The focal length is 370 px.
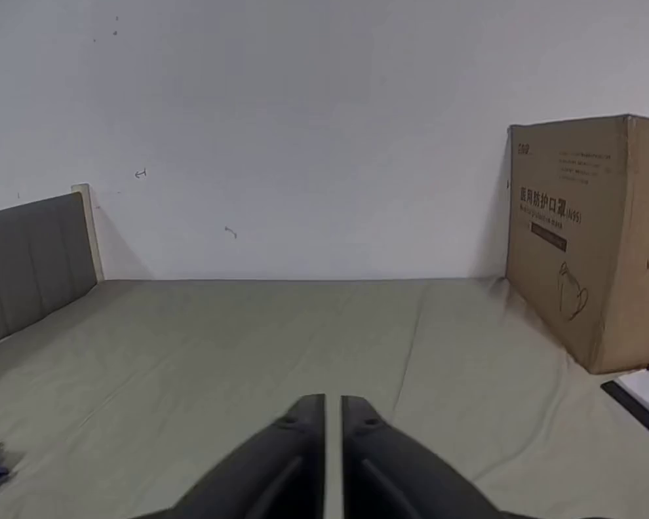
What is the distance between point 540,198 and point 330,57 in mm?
732

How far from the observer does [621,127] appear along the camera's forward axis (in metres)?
0.483

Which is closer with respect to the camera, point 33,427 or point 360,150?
point 33,427

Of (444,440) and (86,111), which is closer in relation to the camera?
(444,440)

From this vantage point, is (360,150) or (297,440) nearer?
(297,440)

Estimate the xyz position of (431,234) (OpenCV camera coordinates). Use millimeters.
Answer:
(337, -79, 1148)

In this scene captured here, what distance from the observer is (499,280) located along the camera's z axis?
1.123 m

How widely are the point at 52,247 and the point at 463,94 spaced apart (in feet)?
4.636

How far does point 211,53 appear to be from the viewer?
1.059 meters

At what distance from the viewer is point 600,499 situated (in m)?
0.330

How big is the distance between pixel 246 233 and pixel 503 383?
2.969 ft

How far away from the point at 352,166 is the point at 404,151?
0.165m

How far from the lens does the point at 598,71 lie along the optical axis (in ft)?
2.943

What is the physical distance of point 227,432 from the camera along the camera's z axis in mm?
538

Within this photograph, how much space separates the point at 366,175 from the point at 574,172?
0.613 meters

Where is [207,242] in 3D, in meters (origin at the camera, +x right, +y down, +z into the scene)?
(-0.404, -0.058, 1.248)

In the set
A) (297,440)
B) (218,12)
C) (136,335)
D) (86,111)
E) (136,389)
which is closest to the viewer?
(297,440)

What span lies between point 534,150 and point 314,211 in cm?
68.3

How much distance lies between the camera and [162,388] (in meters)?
0.646

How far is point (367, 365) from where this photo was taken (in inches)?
28.19

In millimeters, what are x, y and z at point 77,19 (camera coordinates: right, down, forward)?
(-987, -936, 1057)

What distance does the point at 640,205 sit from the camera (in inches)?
19.41

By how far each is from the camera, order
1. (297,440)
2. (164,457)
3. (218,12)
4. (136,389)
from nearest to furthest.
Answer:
(297,440) < (164,457) < (136,389) < (218,12)
